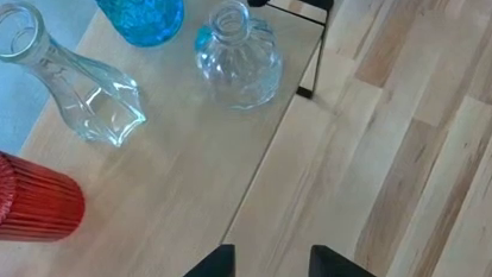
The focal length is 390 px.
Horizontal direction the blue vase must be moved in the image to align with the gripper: right.
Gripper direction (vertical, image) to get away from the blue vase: down.
